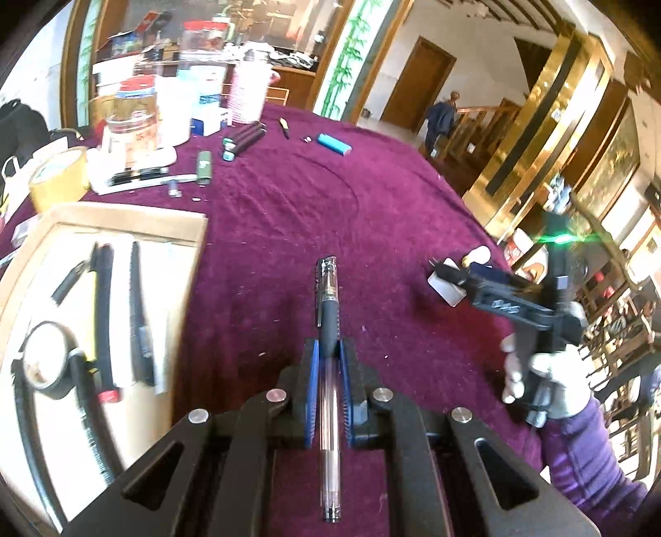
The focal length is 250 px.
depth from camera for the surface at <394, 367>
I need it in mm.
In this image, the depth of the surface at <394, 367> is roughly 210 mm.
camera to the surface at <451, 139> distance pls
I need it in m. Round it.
The z-distance from the camera to the surface at <451, 139> is 2.71 m.
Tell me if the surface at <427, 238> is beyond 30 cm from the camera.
Yes
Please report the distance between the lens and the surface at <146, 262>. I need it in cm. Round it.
Measured from the camera, the surface at <146, 262> is 19 cm away.
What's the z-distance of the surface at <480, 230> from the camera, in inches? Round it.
From the viewpoint of this photo, the surface at <480, 230> is 18 in away.
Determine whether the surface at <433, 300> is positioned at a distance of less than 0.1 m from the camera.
No
